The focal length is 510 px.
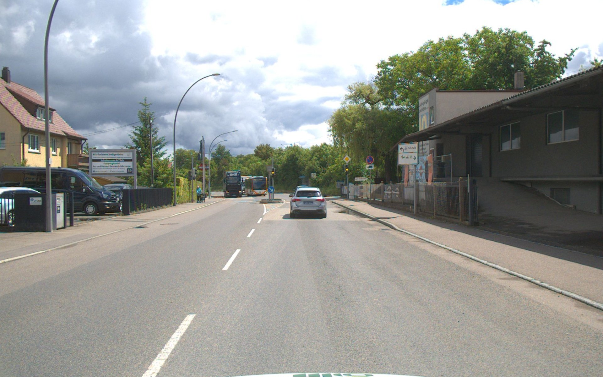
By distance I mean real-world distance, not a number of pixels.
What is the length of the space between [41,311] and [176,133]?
34405 millimetres

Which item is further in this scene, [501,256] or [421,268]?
[501,256]

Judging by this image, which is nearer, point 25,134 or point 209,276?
point 209,276

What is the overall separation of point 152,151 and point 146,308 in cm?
3443

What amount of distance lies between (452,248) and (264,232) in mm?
6915

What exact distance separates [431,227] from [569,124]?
309 inches

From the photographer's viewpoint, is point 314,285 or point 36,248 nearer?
point 314,285

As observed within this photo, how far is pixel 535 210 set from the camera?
2006cm

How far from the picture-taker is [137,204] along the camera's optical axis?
95.7 ft

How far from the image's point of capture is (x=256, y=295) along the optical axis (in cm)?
714

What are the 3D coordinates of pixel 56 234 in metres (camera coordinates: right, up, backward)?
(-8.75, -1.62, -17.73)

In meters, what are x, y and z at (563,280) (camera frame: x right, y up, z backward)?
(4.19, -1.47, -8.26)

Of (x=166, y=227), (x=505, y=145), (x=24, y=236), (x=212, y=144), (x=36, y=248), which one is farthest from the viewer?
(x=212, y=144)

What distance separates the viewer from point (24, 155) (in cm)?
4235

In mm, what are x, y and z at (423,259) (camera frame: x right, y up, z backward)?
(2560, -1539, -11078)

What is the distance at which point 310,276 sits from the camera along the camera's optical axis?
8.66m

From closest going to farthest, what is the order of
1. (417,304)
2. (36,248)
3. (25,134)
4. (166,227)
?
1. (417,304)
2. (36,248)
3. (166,227)
4. (25,134)

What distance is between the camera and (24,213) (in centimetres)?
1718

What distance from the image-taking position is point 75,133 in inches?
2121

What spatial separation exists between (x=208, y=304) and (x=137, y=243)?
900 cm

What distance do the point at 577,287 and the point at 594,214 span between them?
473 inches

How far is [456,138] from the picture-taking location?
3434 cm

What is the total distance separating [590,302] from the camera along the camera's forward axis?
22.7ft
